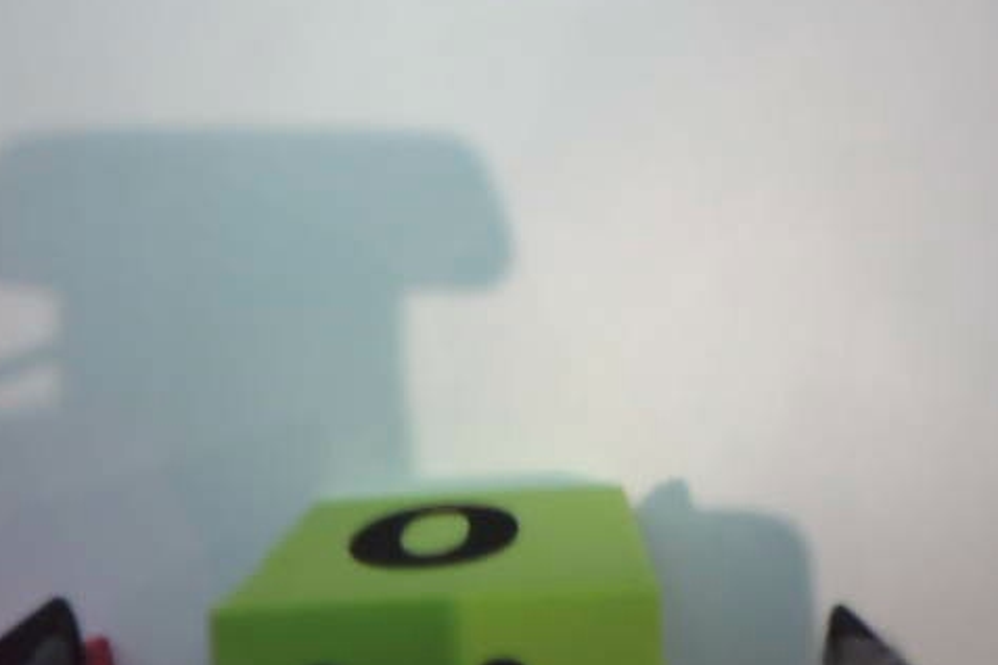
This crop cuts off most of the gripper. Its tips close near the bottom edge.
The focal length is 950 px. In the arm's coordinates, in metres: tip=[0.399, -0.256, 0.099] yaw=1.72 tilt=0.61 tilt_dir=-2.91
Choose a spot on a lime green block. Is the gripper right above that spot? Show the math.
Lime green block: pixel (532, 582)
Spot straight below the gripper: (459, 611)
Gap right in the image ≈ 0.008 m
Gap up in the image ≈ 0.003 m
Image right, in the arm's axes = (cos(yaw), sin(yaw)) = (cos(1.72), sin(1.72)) = (-0.149, 0.989)
Image up, in the arm's axes = (-sin(yaw), cos(yaw)) = (-0.989, -0.149)
Move = gap right × image right + gap up × image up = 0.008 × (-0.149, 0.989) + 0.003 × (-0.989, -0.149) = (-0.004, 0.007) m
New position = tip + move = (0.399, -0.256) + (-0.004, 0.007) = (0.395, -0.249) m
Length of the move = √((-0.004)² + 0.007²) = 0.008 m
Lined up (within 0.02 m)? 0.008 < 0.02, so yes
